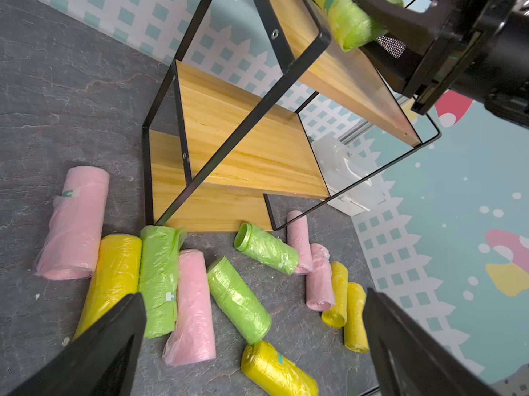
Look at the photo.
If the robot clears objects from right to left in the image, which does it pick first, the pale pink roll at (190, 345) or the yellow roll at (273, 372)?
The yellow roll

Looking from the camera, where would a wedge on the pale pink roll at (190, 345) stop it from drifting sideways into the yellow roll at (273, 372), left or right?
Right

